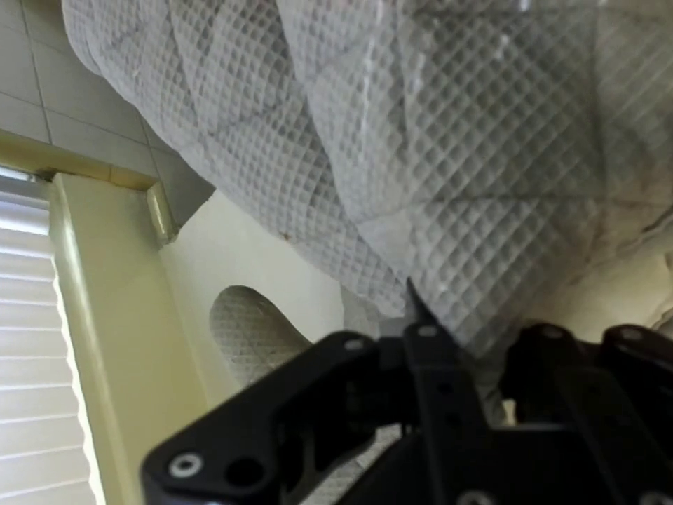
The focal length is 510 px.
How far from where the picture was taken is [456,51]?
0.395 feet

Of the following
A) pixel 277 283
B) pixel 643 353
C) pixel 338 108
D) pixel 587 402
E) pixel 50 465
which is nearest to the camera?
pixel 587 402

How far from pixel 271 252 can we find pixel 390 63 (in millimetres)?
298

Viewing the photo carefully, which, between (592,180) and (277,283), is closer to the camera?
(592,180)

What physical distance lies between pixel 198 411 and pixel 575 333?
343 mm

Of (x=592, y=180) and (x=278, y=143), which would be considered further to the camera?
(x=278, y=143)

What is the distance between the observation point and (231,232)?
1.428 feet

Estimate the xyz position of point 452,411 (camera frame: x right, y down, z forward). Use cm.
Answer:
(2.1, 2.8, 9.1)

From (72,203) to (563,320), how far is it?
425 mm

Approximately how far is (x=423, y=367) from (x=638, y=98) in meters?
0.081

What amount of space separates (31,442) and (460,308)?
0.303 m

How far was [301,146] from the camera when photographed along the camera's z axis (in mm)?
148

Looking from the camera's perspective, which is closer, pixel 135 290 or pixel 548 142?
pixel 548 142

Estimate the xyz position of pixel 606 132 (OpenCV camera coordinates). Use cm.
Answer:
(6.3, -2.8, 11.9)

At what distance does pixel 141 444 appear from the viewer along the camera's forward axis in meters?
0.358

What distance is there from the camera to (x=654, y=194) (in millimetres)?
122

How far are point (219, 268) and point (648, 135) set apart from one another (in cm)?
37.1

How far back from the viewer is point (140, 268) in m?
0.457

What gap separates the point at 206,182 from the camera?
59.3 cm

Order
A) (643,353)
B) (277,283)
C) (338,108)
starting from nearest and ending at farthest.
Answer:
(643,353), (338,108), (277,283)

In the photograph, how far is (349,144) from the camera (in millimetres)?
133

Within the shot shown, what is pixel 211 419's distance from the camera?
0.095m

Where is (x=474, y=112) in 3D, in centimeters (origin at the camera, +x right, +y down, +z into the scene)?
(3.2, -3.2, 11.9)
